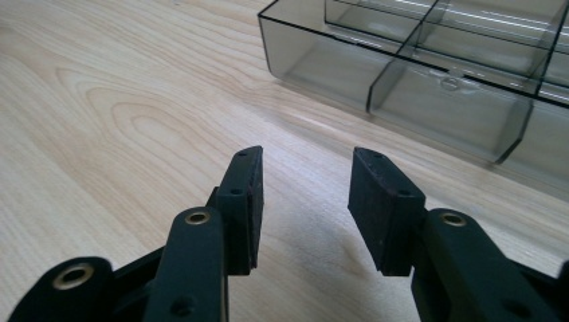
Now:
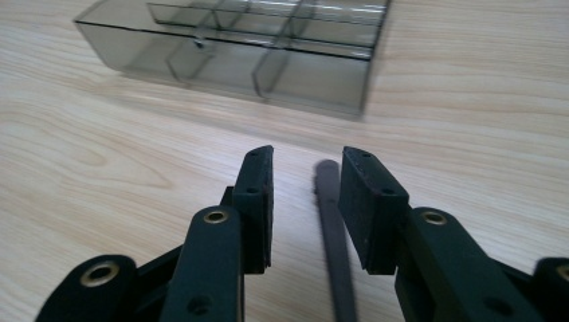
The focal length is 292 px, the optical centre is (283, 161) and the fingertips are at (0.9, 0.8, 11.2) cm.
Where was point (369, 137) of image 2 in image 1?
out of view
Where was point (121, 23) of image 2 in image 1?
[297, 21]
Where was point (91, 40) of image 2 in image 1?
[265, 39]
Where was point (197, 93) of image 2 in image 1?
[384, 130]
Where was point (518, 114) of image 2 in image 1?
out of view
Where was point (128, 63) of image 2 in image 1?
[287, 69]
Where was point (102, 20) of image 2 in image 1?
[283, 17]
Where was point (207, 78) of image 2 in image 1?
[397, 112]
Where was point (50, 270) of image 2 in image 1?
out of view
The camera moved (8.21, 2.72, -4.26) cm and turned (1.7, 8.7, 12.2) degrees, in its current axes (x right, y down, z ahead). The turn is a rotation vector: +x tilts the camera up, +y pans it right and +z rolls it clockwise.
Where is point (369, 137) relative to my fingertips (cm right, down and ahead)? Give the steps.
Match in image 1: out of view, so can't triangulate
Depth ≈ 16.0 cm
Right of the camera = (x - centre x) * depth / focal length = (369 - 283) * 16.0 / 292 = 4.7 cm
Down from the camera = (y - centre y) * depth / focal length = (137 - 161) * 16.0 / 292 = -1.3 cm
Offset = (right, down, depth) - fingertips = (4.7, -1.3, 16.0) - (0.9, 0.8, 11.2) = (3.8, -2.1, 4.8) cm
Would closing now pinch that exact spot? no
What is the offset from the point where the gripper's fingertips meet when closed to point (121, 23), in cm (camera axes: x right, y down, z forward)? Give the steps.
Match in image 1: (297, 21)
Lens distortion: small
Without the rotation = (297, 21) rotated by (-1.7, -8.7, -12.2) degrees = (224, 35)
Parallax in x = 224 - 121 = 103 px
Pixels from centre = 224 - 283 = -59 px
Depth = (focal length * move right - pixels from centre * move ahead) / parallax = (292 * 8.21 - (-59) * (-4.26)) / 103 = (2397.32 - 251.34) / 103 = 2145.98 / 103 = 20.8 cm
Right of the camera ≈ -11.6 cm
Down from the camera ≈ -10.0 cm
Offset = (right, down, depth) - fingertips = (-11.6, -10.0, 20.8) - (0.9, 0.8, 11.2) = (-12.5, -10.8, 9.6) cm
Would closing now pinch that exact spot? no
